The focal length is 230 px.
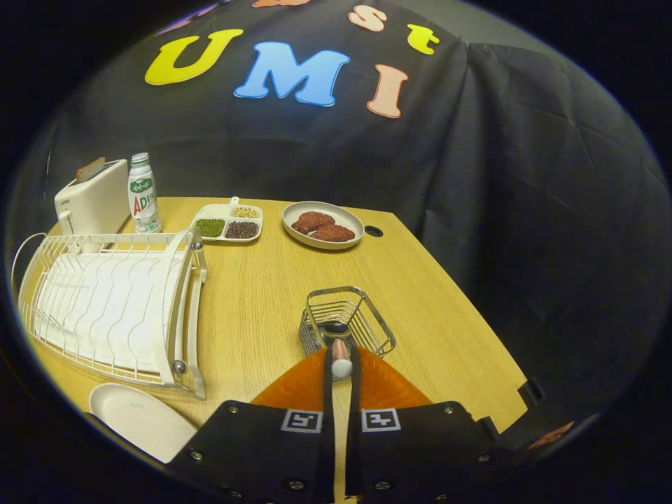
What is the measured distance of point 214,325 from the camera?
11.00 inches

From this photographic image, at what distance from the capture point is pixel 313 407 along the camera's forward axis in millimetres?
73

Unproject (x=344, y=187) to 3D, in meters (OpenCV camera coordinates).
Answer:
(0.033, -0.291, 0.875)

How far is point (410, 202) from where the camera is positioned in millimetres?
1033

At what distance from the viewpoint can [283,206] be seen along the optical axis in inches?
26.29

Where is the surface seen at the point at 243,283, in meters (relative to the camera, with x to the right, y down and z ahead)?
(-0.161, 0.060, 0.371)

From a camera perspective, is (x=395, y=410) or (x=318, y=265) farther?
(x=318, y=265)

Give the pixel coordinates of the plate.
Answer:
[136,418]

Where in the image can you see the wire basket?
(347, 322)

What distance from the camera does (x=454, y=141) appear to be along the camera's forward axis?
0.820 meters

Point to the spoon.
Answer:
(341, 358)

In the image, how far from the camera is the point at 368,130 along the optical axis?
0.745 m

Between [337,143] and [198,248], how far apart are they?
664 mm

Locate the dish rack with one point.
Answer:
(109,307)

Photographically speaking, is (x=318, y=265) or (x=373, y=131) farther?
(x=373, y=131)

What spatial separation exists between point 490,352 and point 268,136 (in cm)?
89.1

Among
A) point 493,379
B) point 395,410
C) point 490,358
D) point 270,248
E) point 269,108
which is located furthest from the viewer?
point 269,108

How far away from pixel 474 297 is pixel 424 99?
102.3 cm

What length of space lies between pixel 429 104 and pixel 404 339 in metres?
1.015

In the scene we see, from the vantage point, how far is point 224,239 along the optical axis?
1.457 feet

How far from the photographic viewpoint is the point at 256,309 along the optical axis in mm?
330
